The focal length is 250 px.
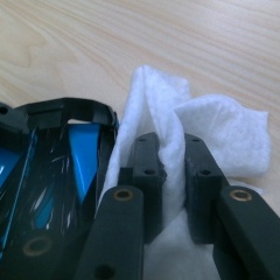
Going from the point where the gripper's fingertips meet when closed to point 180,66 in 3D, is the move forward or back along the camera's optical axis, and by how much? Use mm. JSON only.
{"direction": "forward", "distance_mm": 36}

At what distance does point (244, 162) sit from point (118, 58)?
10.8 centimetres

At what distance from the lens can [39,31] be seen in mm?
201

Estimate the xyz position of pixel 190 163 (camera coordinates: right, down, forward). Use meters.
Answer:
(0.015, 0.007, 0.076)

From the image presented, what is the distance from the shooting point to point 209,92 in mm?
133

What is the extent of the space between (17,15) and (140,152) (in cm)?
21.2

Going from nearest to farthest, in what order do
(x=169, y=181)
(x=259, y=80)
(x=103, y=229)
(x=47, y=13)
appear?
(x=103, y=229)
(x=169, y=181)
(x=259, y=80)
(x=47, y=13)

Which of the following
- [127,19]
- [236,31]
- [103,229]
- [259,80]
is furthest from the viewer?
[127,19]

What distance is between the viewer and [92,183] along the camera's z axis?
8.2 cm

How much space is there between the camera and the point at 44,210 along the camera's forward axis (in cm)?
8.9

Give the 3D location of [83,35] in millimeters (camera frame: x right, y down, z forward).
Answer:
(-41, -76, 185)

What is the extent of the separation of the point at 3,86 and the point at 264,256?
18.4cm

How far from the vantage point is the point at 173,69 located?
0.148 m

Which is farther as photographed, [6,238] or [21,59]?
[21,59]

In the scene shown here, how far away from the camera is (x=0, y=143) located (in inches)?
3.74

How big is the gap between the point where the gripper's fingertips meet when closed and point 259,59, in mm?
78

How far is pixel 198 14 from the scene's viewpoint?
16.7 centimetres

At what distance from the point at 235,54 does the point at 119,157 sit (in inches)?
3.92

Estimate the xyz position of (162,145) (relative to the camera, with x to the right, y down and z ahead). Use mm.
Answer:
(8, 2, 87)

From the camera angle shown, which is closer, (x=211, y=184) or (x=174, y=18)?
(x=211, y=184)

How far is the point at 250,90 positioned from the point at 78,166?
0.308ft

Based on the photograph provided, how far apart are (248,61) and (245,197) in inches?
3.87

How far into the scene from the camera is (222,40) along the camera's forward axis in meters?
0.150

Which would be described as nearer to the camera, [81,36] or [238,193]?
[238,193]

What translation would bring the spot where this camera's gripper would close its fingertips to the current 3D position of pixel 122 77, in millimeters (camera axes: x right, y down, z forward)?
(-21, -44, 42)

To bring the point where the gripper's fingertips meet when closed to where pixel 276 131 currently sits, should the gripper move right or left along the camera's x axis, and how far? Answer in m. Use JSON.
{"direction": "right", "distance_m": 0.051}

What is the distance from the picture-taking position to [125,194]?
0.223ft
